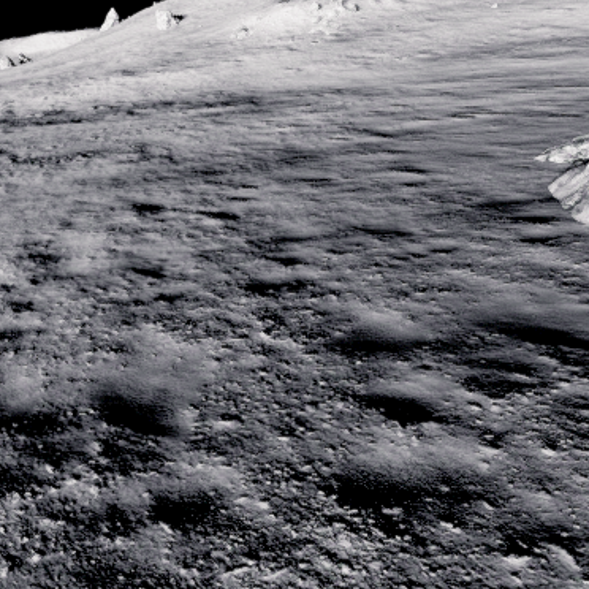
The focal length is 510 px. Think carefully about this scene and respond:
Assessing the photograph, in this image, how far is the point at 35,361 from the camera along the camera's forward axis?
566 centimetres

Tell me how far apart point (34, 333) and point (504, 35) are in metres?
42.1

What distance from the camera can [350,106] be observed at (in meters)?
23.1

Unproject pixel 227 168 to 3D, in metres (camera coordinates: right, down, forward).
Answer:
(-2.02, -3.58, 14.70)

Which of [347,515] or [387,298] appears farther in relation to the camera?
[387,298]

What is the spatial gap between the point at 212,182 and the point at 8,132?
20395 mm

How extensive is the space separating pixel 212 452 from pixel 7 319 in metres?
4.65

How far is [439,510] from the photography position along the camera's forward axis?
3.26m

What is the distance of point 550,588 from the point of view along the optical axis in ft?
8.96

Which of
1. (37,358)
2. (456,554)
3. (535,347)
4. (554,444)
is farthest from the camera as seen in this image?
(37,358)

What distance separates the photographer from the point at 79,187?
14165 millimetres

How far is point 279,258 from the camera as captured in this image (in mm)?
8192

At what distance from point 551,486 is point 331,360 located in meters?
2.28

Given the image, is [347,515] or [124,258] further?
[124,258]

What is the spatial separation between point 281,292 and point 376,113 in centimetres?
1599

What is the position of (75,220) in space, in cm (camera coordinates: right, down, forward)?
(-507, -168, 1123)

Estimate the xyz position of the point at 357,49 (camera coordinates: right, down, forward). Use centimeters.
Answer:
(453, -1887, 4165)

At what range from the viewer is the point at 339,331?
19.1 feet

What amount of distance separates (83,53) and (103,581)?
8422 cm

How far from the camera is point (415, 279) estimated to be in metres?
6.98

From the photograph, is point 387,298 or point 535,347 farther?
point 387,298

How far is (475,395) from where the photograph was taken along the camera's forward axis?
445 cm

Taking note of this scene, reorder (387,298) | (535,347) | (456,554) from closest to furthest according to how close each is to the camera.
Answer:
(456,554)
(535,347)
(387,298)
